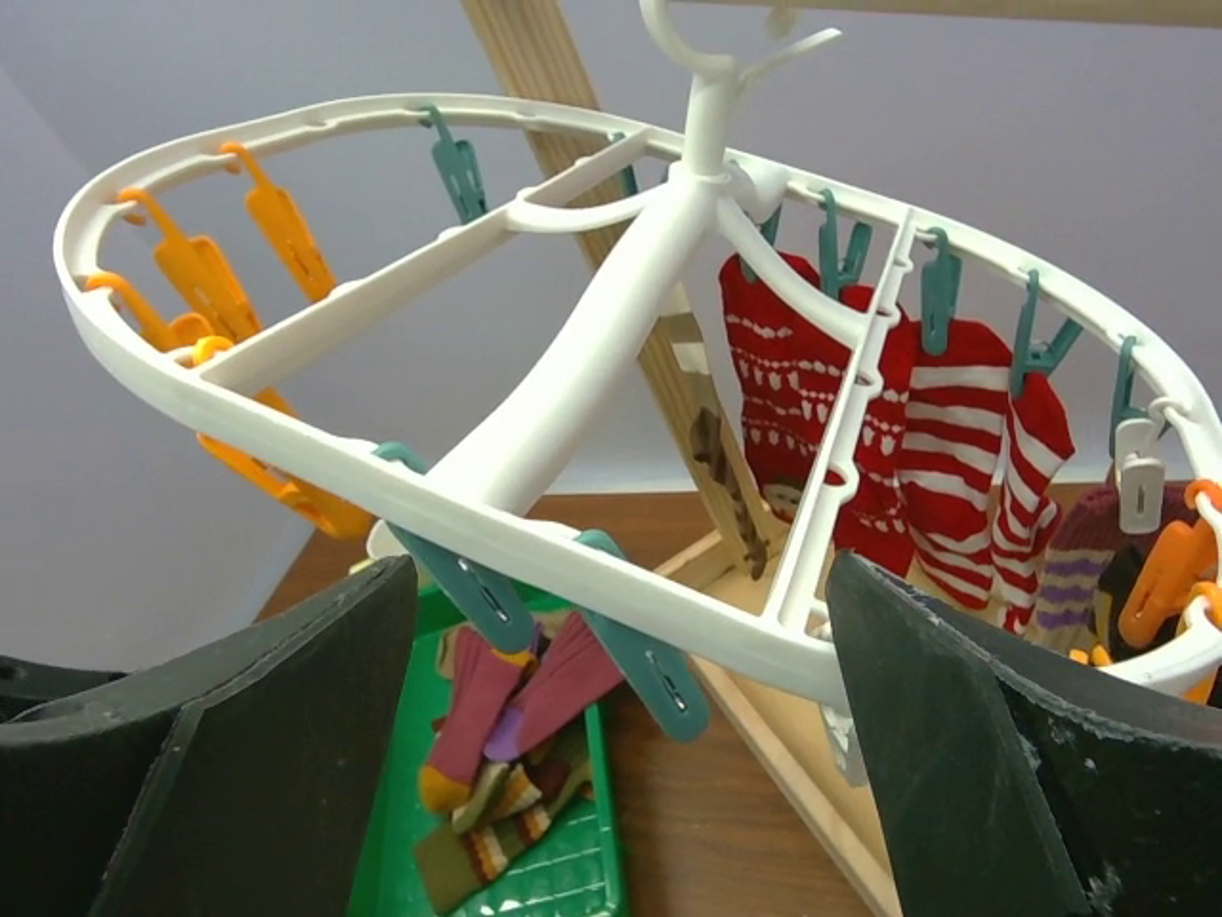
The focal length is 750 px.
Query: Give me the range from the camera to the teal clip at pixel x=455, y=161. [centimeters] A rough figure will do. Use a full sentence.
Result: The depth of the teal clip at pixel x=455, y=161 is 42 cm.
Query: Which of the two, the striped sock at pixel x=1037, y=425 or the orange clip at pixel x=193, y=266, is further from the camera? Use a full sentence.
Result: Between the orange clip at pixel x=193, y=266 and the striped sock at pixel x=1037, y=425, the one that lies farther from the camera is the striped sock.
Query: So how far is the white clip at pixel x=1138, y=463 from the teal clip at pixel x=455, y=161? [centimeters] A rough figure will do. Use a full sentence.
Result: The distance of the white clip at pixel x=1138, y=463 from the teal clip at pixel x=455, y=161 is about 36 cm.
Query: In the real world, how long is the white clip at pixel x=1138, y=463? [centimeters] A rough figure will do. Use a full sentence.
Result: The length of the white clip at pixel x=1138, y=463 is about 5 cm.
